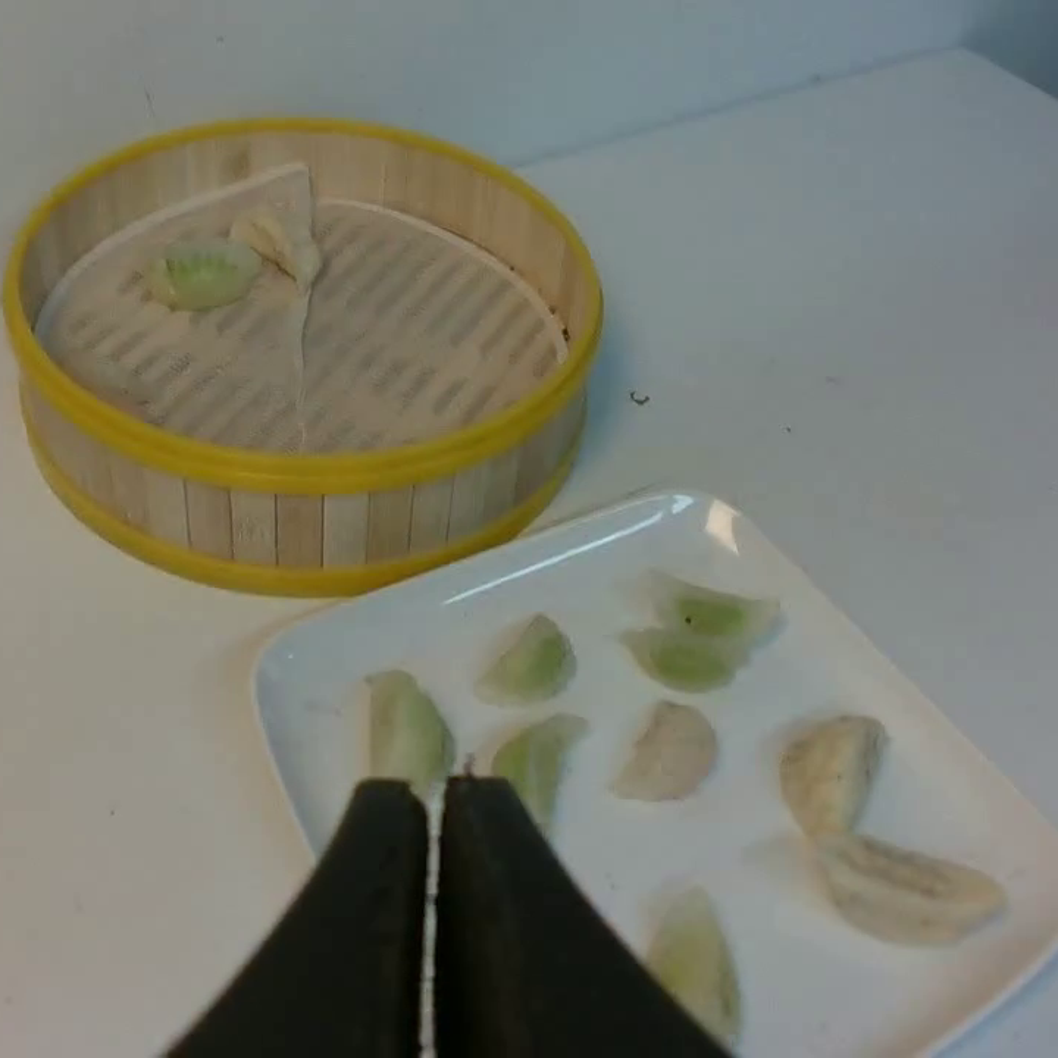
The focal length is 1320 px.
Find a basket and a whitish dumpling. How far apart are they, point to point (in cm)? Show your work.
Basket: at (366, 457), depth ≈ 49.2 cm
Whitish dumpling: at (830, 758), depth ≈ 47.1 cm
Difference across the image ≈ 19.7 cm
Depth difference = 49.2 - 47.1 = 2.1 cm
Distance = sqrt(difference across the image^2 + depth difference^2) = sqrt(19.7^2 + 2.1^2) = 19.8 cm
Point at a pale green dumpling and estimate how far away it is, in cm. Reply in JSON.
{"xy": [529, 673], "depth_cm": 49.8}
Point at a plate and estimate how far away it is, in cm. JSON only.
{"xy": [850, 994], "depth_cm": 42.4}
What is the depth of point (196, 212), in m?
0.644
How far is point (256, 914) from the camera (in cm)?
44.0
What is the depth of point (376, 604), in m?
0.510
